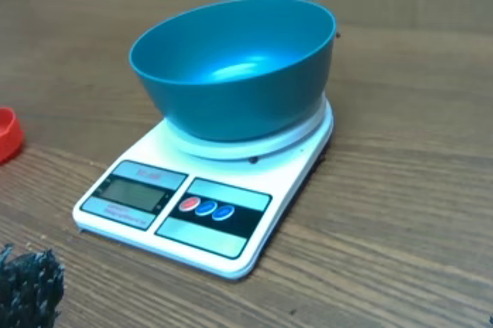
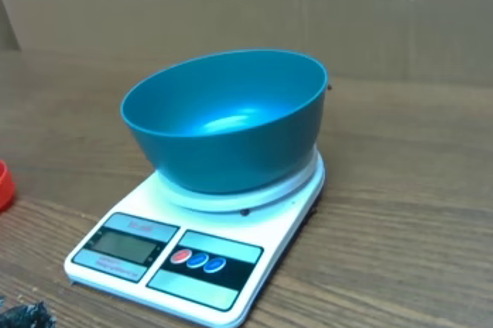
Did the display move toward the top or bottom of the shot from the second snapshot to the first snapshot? top
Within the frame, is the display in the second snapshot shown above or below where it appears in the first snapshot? below
